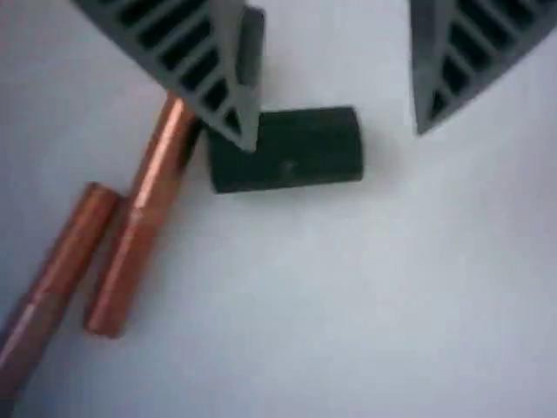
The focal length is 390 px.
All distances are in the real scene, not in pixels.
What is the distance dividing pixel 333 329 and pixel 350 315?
0.01 meters

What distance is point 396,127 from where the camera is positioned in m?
0.19

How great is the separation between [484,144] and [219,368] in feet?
0.58

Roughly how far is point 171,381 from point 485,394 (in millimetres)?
169

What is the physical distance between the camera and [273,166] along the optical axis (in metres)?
0.16

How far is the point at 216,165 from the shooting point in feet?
0.54

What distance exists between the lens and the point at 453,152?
0.19m

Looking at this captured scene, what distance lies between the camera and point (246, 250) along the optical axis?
0.20 meters

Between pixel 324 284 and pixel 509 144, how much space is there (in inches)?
4.38

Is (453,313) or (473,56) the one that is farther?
(453,313)

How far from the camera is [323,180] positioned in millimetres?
168

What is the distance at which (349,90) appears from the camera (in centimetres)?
18.8

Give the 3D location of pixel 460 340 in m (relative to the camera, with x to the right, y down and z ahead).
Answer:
(0.099, 0.071, 0.206)

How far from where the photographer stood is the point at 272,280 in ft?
0.68

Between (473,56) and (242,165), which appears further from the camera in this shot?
(242,165)

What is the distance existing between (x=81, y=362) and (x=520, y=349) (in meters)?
0.23

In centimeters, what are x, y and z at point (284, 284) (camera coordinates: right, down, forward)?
(0.8, 4.2, 20.6)

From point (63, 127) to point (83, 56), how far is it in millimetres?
36

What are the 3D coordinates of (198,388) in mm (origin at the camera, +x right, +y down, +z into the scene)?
(-39, 102, 219)

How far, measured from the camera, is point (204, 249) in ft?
0.67
